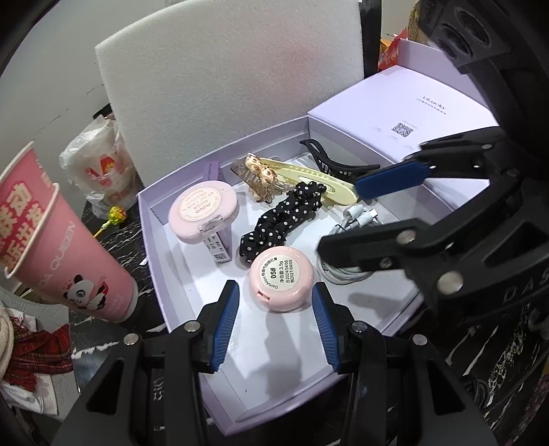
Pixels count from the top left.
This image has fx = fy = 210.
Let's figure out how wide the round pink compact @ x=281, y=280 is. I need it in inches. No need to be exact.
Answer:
That'd be about 2 inches.
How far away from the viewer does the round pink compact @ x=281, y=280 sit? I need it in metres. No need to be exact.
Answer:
Its depth is about 0.15 metres.
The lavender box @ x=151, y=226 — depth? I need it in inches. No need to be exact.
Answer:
Estimated at 7 inches.
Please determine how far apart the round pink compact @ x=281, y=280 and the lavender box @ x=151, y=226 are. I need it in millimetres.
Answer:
Straight line: 128 millimetres.
